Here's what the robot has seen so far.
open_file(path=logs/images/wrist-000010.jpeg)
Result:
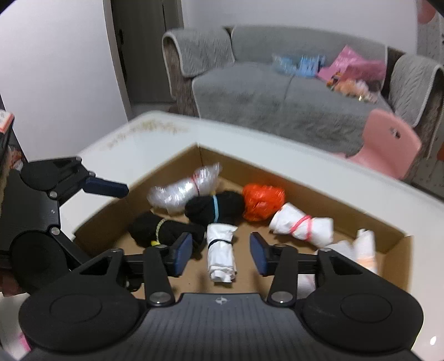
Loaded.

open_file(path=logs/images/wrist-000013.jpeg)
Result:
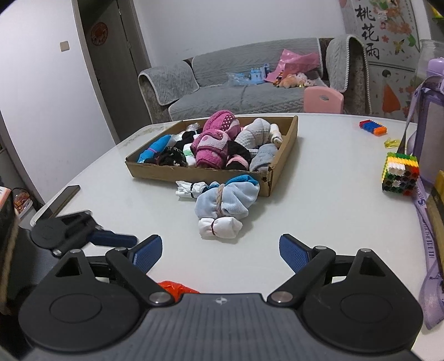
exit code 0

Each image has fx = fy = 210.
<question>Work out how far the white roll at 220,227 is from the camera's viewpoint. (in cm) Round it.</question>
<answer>About 23 cm.</answer>
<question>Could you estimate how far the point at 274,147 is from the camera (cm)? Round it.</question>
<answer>About 33 cm.</answer>
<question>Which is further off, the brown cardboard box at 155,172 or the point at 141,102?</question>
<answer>The point at 141,102.</answer>
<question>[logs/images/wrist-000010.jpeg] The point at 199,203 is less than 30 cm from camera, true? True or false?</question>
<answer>True.</answer>
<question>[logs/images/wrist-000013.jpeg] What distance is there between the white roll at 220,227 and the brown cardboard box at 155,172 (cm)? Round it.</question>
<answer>About 20 cm.</answer>
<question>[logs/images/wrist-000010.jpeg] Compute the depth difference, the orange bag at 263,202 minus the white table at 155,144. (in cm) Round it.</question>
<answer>About -19 cm.</answer>
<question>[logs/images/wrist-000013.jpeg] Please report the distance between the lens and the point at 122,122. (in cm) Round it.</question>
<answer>About 234 cm.</answer>
